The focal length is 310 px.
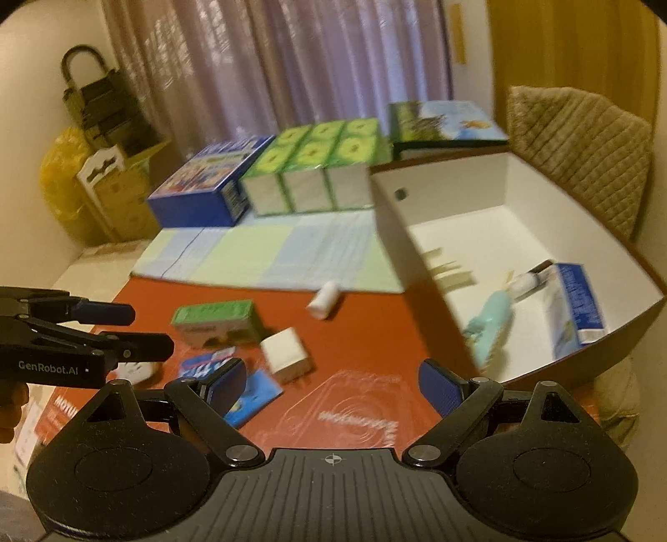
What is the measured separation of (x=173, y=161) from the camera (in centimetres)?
118.9

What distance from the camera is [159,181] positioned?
112.3 centimetres

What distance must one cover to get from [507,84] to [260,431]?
769 mm

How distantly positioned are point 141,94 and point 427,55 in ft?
5.567

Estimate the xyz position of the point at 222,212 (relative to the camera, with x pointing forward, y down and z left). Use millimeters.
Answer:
(570, -148, 214)

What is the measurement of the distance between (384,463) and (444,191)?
1.511 feet

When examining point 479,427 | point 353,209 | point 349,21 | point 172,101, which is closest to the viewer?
point 479,427

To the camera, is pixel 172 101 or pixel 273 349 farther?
pixel 172 101

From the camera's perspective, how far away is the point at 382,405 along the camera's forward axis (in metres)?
0.295

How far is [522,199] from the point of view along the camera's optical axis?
41.2cm

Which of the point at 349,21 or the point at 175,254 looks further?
the point at 349,21

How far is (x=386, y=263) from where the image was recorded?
17.16 inches

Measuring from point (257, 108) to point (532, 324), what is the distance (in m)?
1.635

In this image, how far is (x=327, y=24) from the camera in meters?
1.046

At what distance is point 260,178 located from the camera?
0.526m

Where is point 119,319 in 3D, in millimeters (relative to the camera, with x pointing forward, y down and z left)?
(208, 24, 171)

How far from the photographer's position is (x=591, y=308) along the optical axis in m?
0.235

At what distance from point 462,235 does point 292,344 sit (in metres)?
0.299

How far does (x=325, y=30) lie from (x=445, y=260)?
52.71 inches

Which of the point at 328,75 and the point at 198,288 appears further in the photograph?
the point at 328,75

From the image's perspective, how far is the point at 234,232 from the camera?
0.578m

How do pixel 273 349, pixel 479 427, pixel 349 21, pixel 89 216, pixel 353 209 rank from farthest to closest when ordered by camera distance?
pixel 89 216 → pixel 349 21 → pixel 353 209 → pixel 273 349 → pixel 479 427

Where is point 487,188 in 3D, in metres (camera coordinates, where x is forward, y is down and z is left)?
(0.447, -0.164, -0.253)
